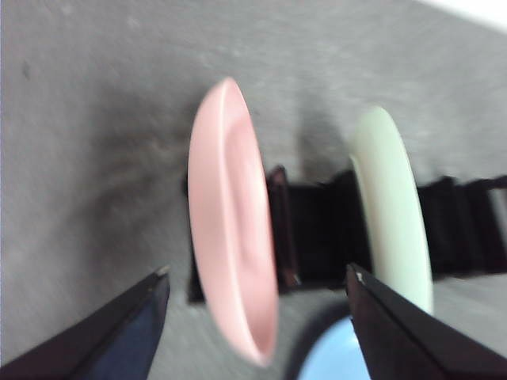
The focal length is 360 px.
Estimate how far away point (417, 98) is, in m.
0.554
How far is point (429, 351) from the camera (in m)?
0.073
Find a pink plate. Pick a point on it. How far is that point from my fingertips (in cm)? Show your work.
Where the fingertips would meet: at (262, 276), depth ≈ 12.3 cm
Pink plate: at (231, 222), depth ≈ 19.3 cm
Ahead = object depth − fingertip depth = 19.3 − 12.3 = 7.0 cm
Right of the fingertips ≈ -1.6 cm
Down from the fingertips ≈ -1.2 cm
Total distance = √(ahead² + right² + down²) = √(7.0² + (-1.6)² + (-1.2)²) = 7.3 cm
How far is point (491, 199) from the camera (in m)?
0.422
